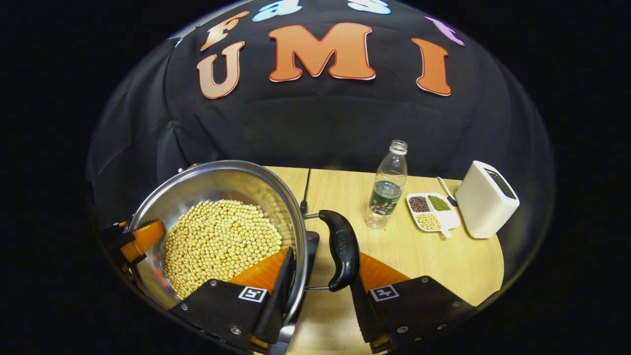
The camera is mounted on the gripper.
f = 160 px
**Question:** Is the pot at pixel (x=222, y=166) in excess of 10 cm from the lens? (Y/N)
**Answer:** Y

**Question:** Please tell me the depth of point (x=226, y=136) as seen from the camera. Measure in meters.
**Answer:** 0.686 m

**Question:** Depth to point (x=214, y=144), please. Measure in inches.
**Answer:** 27.9 in

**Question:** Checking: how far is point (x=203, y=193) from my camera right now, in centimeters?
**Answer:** 20.9 cm

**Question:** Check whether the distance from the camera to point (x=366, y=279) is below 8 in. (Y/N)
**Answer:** Y

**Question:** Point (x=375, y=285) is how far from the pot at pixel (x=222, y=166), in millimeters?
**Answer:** 231 mm

